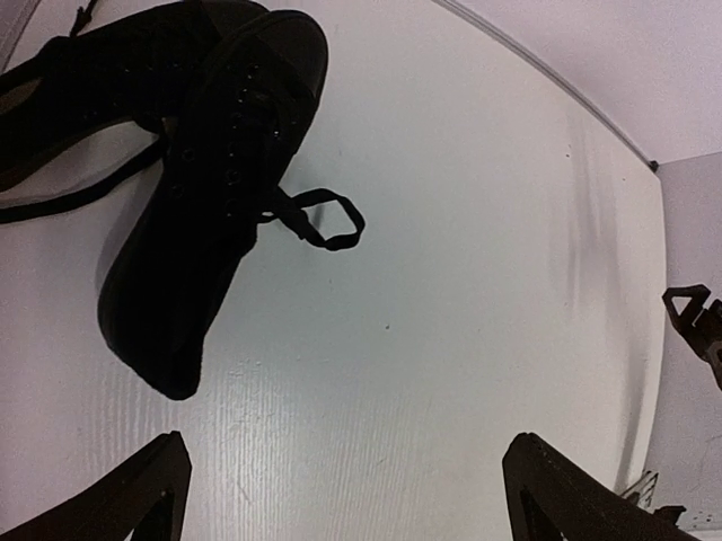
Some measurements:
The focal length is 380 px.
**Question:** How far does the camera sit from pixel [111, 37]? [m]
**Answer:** 0.170

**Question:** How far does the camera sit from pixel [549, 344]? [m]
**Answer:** 0.419

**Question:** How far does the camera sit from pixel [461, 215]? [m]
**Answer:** 0.359

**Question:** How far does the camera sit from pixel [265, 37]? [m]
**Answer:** 0.217

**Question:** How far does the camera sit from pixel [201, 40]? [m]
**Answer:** 0.211

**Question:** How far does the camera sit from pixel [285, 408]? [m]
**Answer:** 0.266

